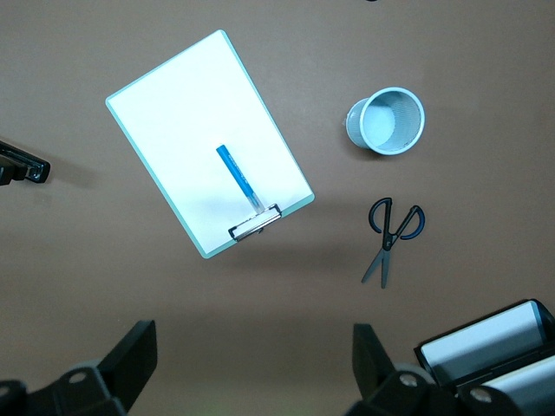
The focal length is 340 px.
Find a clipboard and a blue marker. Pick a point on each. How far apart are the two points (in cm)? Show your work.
Clipboard: at (197, 103), depth ≈ 53.8 cm
Blue marker: at (222, 151), depth ≈ 53.7 cm
Difference across the image ≈ 8.7 cm
Depth difference = 53.8 − 53.7 = 0.1 cm
Distance = √(difference across the image² + depth difference²) = √(8.7² + 0.1²) = 8.7 cm
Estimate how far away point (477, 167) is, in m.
0.565
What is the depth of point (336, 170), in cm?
56.3
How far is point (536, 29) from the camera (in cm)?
52.7
